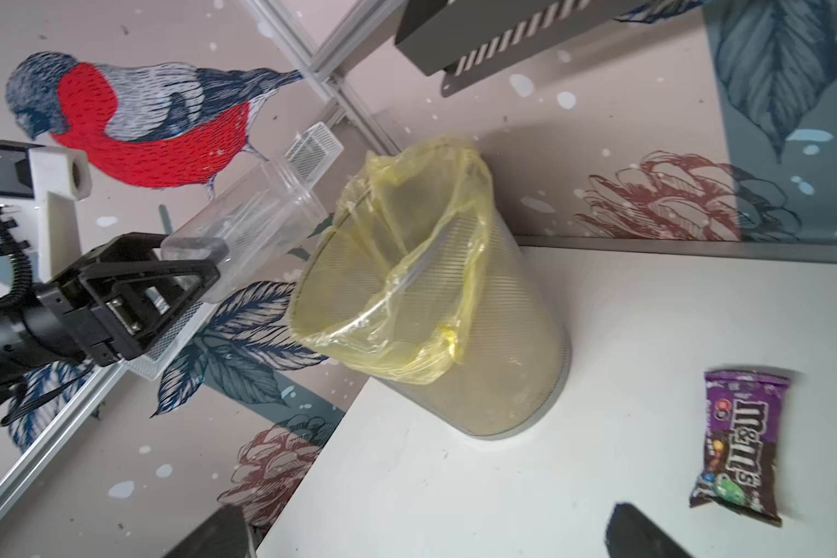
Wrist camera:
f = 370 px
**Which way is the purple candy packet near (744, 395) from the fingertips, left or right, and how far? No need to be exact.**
28 centimeters to the right.

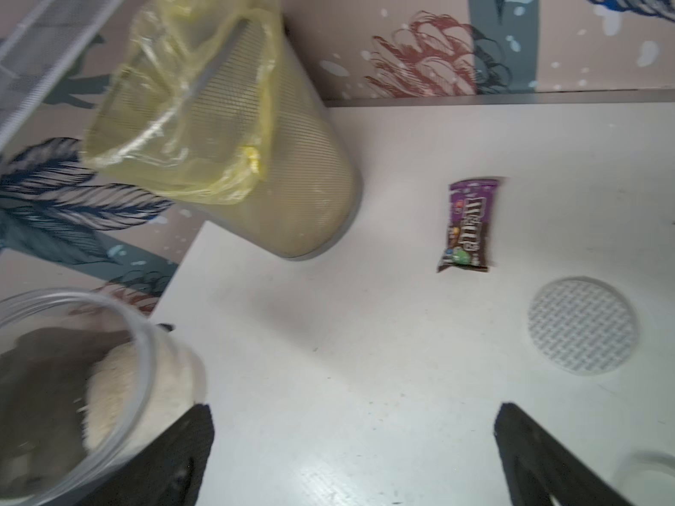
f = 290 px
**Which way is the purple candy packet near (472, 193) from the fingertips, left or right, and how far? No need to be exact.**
15 centimeters to the right.

